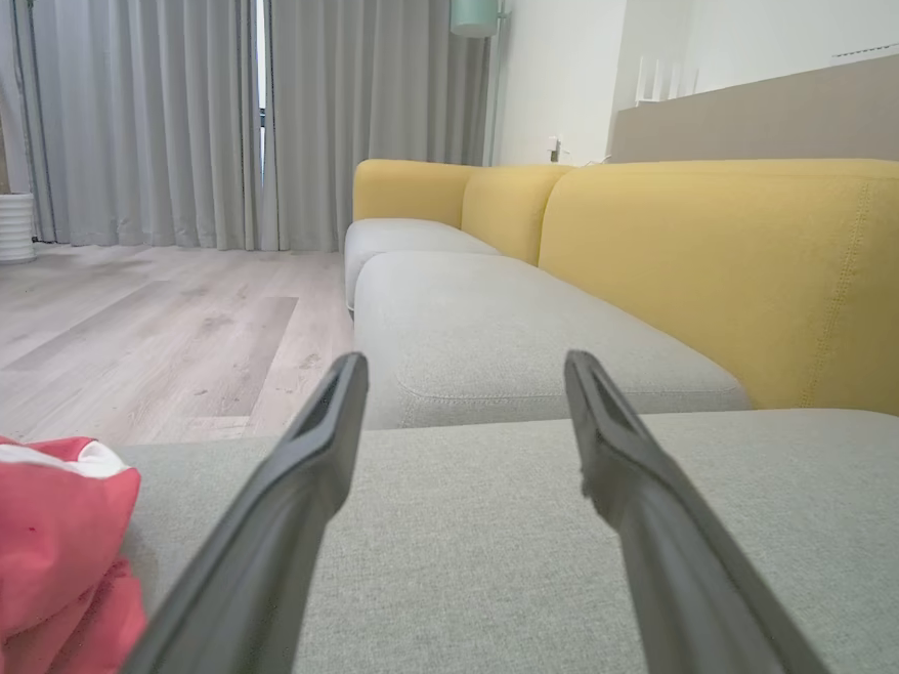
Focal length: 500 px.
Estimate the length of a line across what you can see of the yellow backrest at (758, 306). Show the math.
Physical size ≈ 40.9 cm
Opposite edges: (750, 398), (773, 160)
Size in pixels = √((773 − 750)² + (398 − 160)²) = 239 px
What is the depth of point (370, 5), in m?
3.170
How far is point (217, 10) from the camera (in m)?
2.987
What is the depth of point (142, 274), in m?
2.530
